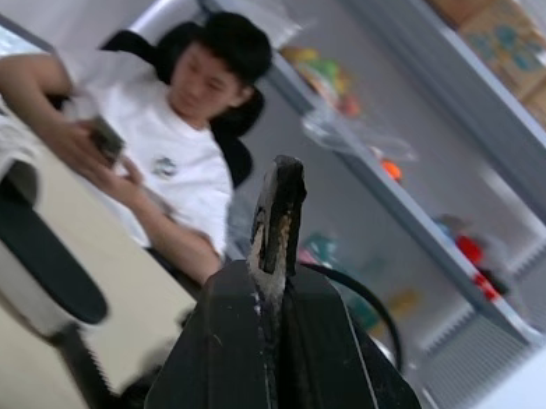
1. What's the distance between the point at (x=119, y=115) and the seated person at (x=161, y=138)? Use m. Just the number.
0.104
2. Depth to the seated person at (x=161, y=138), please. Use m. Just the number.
1.194
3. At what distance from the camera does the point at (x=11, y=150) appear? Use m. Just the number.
0.349
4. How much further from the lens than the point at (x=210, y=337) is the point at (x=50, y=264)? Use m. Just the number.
0.301
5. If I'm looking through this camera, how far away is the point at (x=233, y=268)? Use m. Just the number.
0.086
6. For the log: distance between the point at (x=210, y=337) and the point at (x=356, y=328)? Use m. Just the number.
0.020
